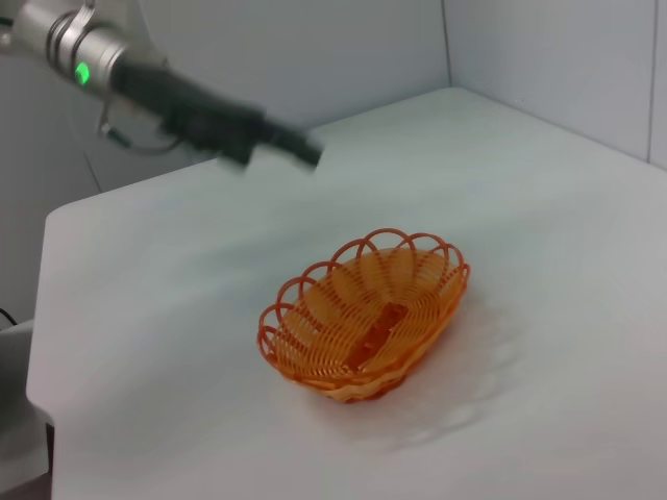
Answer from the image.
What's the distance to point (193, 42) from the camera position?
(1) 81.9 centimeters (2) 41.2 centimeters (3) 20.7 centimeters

(1) 81.9 centimeters

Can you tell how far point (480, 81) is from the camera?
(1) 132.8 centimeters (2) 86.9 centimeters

(2) 86.9 centimeters

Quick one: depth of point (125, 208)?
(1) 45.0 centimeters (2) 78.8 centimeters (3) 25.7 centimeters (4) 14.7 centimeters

(2) 78.8 centimeters

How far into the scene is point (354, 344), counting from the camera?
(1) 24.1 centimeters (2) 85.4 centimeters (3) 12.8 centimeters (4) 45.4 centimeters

(4) 45.4 centimeters

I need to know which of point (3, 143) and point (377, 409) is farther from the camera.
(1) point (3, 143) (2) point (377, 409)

(1) point (3, 143)

